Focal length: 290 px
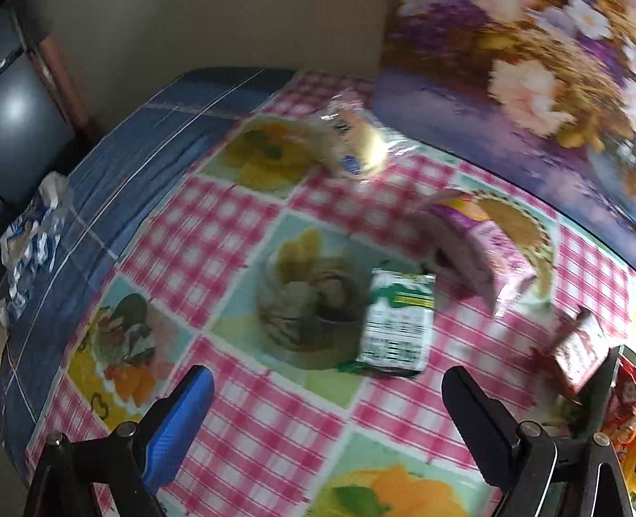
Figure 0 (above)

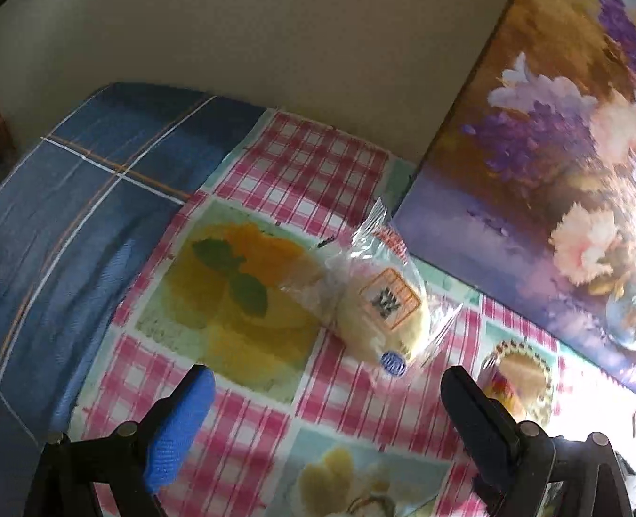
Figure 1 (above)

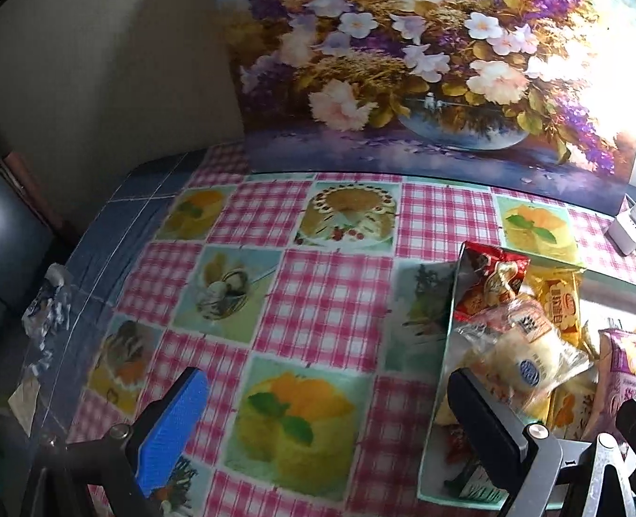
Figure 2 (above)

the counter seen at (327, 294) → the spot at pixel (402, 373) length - 108 millimetres.
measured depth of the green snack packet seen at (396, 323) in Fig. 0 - 166 millimetres.
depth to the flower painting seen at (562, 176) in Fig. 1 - 139 millimetres.
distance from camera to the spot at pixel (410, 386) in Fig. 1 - 176 millimetres.
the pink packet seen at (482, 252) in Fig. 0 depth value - 172 millimetres.
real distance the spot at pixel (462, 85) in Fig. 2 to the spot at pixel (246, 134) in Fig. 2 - 310 millimetres.
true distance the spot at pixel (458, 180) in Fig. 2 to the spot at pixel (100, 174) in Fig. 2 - 977 millimetres.
